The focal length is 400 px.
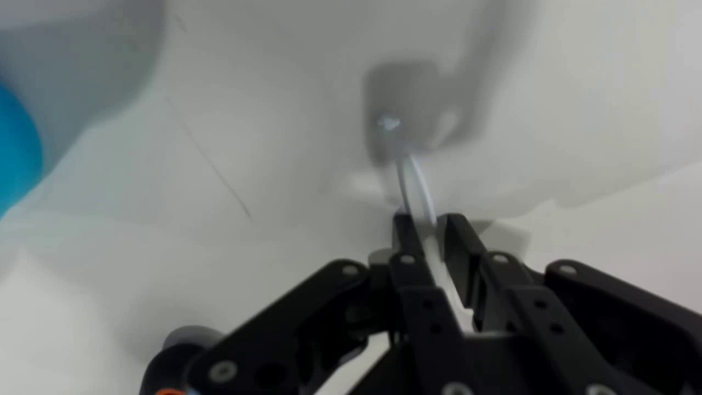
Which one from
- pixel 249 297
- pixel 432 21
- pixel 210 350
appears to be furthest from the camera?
pixel 249 297

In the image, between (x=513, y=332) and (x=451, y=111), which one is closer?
(x=513, y=332)

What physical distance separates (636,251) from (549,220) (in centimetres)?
4.5

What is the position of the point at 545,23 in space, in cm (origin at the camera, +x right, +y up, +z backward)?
(6.3, 5.8, -13.3)

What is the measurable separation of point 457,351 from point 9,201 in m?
0.155

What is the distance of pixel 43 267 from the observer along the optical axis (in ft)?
0.606

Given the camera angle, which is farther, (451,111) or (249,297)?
(249,297)

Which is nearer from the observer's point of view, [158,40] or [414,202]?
[158,40]

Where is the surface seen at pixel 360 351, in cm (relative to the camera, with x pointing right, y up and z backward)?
(0.2, -4.8, -12.5)

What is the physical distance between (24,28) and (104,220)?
0.250 feet

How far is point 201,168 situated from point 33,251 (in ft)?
0.305

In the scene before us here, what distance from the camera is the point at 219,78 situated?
0.468 feet

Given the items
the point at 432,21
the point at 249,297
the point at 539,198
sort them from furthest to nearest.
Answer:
the point at 249,297, the point at 539,198, the point at 432,21

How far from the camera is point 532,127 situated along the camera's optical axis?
0.151 meters

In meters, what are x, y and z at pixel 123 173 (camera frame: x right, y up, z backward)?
(-0.092, 0.010, -0.161)

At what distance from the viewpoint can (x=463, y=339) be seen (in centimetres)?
8.7

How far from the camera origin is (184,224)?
0.173 m

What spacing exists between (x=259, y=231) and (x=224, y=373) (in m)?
0.096

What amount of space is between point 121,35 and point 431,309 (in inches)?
5.22

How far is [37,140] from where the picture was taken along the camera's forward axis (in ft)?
0.490

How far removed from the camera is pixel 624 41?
13.6 cm

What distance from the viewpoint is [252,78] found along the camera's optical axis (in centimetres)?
14.3

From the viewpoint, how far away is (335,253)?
0.180 metres
